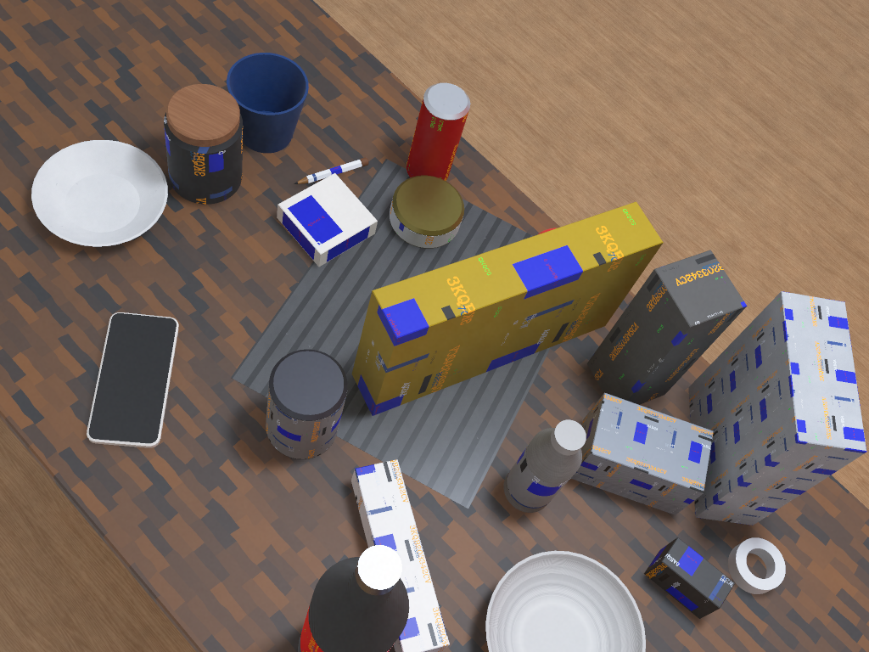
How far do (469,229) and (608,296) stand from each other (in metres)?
0.205

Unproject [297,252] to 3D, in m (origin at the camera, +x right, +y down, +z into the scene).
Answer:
(-0.156, -0.083, 1.119)

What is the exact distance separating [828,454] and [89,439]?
2.288ft

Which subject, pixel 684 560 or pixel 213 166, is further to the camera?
pixel 213 166

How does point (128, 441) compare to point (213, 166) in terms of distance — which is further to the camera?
point (213, 166)

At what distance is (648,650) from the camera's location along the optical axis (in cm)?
97.5

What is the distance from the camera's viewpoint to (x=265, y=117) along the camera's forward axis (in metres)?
1.100

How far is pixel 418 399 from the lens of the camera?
1059mm

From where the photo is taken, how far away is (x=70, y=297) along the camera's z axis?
3.423 ft

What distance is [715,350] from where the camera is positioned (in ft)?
6.412

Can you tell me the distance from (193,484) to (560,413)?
397 millimetres

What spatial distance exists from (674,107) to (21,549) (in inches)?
64.06

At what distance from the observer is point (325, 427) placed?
0.940 metres

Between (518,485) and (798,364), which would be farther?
(518,485)

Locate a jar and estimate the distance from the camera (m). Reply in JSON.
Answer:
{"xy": [204, 143], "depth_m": 1.032}

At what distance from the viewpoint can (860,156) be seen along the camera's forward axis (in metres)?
2.281

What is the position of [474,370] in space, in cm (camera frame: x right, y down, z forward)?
(4.4, 4.8, 106.5)

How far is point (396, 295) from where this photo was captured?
0.905 meters
